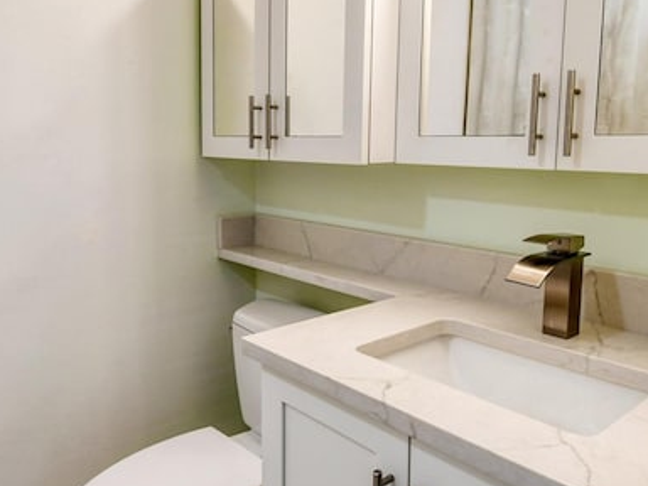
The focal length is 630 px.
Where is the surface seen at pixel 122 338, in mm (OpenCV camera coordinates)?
(-569, 269, 1769)

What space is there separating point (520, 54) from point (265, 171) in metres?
0.99

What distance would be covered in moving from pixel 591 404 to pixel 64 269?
4.20 feet

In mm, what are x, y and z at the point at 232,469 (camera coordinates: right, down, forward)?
(-218, 538, 1491)

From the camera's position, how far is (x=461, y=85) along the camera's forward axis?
1.28m

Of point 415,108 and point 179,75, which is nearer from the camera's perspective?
point 415,108

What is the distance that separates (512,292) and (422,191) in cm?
35

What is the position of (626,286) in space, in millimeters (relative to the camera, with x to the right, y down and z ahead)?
(578, 82, 1214)

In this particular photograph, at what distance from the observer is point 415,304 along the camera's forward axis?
1392mm

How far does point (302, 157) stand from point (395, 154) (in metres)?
0.25

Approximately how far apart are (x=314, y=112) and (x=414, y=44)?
0.95 feet

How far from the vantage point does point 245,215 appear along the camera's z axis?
6.60 feet

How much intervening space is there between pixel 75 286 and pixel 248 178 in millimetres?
637

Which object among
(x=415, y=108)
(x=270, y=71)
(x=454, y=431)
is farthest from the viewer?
(x=270, y=71)

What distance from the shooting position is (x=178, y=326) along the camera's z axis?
1883 mm

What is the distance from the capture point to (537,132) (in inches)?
44.0

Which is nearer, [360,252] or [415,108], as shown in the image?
[415,108]

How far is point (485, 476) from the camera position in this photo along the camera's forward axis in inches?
32.1

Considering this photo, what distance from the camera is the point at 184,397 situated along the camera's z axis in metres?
1.92

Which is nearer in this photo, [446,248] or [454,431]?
[454,431]

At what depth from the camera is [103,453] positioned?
1.77 meters

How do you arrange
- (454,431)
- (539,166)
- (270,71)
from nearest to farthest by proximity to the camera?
(454,431), (539,166), (270,71)

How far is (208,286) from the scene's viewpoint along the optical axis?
76.4 inches
